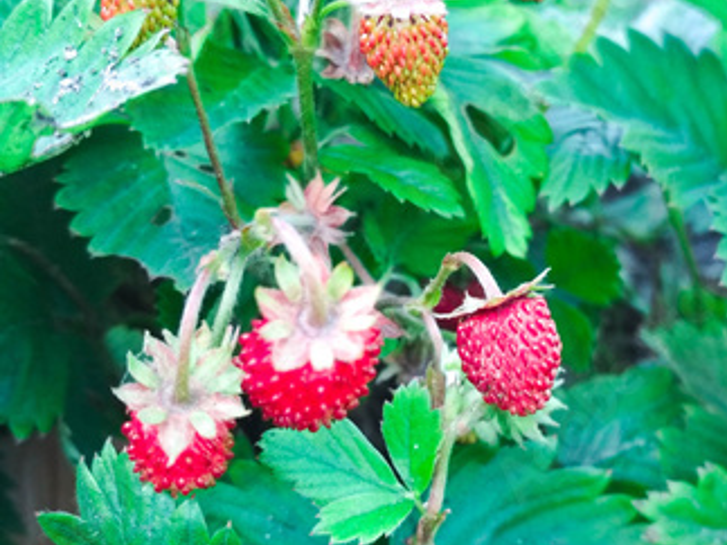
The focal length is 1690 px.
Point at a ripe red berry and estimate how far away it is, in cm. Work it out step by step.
Pixel: (304, 383)
Opposite edges: (244, 379), (368, 386)
Span in pixels = √((368 - 244)² + (386 - 379)²) = 124 px
Actual span ≈ 1.4 cm
Distance from the camera = focal length · actual span / span in pixels = 1690 · 1.4 / 124 = 19.1 cm
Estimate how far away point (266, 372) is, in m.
0.188
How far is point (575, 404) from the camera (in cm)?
26.4
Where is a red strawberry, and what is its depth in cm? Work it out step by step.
Pixel: (311, 347)
Opposite edges: (284, 426), (338, 266)
Span in pixels = √((338 - 284)² + (426 - 266)²) = 169 px
Actual span ≈ 1.9 cm
Distance from the camera = focal length · actual span / span in pixels = 1690 · 1.9 / 169 = 19.0 cm
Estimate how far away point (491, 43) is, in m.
0.249
